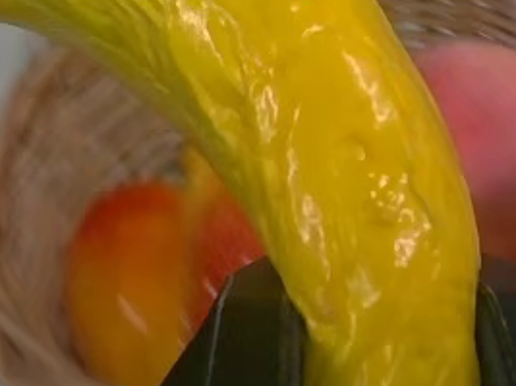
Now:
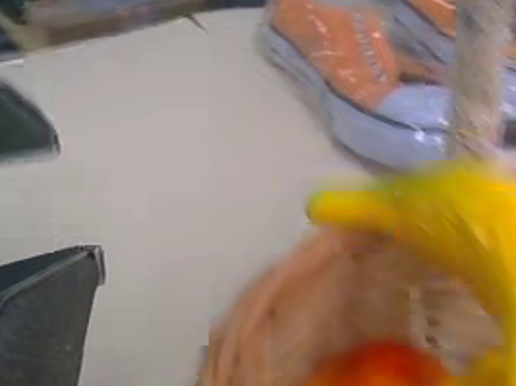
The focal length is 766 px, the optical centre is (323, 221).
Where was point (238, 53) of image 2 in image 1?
out of view
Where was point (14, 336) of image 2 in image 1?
on the gripper
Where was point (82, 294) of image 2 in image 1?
on the gripper
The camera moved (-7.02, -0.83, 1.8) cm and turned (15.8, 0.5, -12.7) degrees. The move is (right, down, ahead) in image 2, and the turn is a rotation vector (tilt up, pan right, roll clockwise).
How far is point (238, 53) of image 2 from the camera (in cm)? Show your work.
In image 1: out of view, so can't triangulate
Estimated depth ≈ 62.7 cm
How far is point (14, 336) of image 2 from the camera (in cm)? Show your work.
In image 1: it moves with the camera, so can't triangulate
Estimated depth ≈ 7.4 cm
